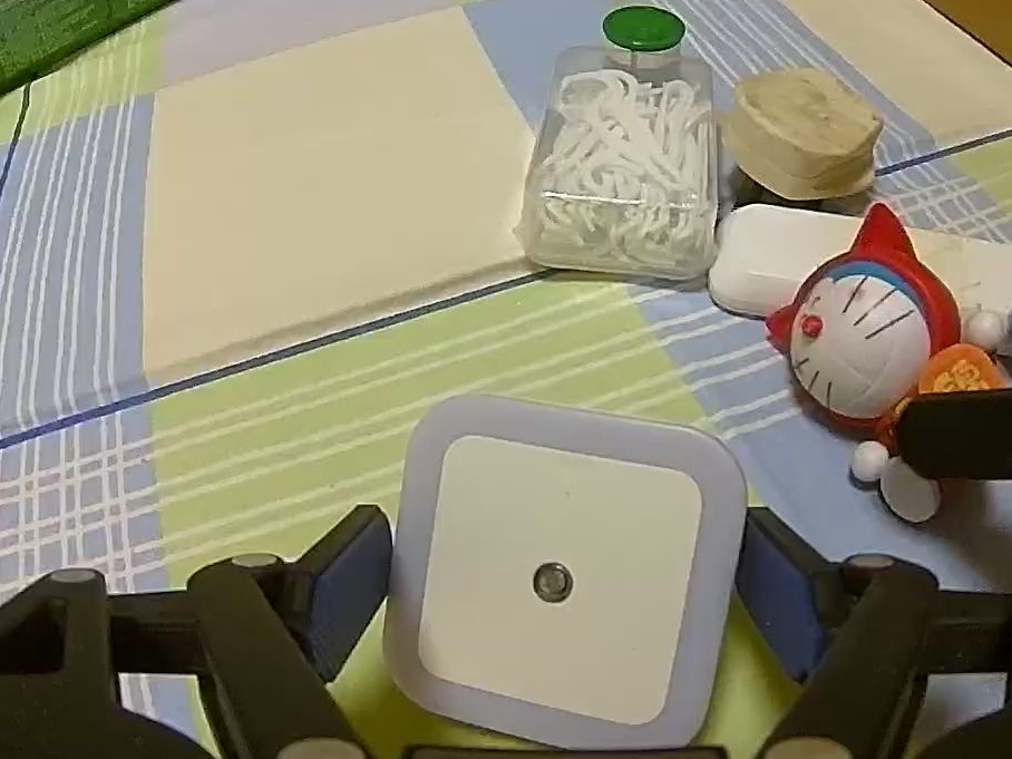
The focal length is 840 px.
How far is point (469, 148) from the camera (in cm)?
29.7
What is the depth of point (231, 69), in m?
0.339
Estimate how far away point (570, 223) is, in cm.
24.0
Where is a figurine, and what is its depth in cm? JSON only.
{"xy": [867, 337], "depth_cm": 18.8}
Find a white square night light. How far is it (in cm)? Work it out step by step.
Location: (566, 560)
Opposite edges: (393, 548), (727, 604)
Apparent span = sqrt((727 - 393)^2 + (604 - 548)^2) = 339 px
Physical span: about 5.7 cm
Depth = focal length * physical span / apparent span = 840 * 5.7 / 339 = 14.1 cm
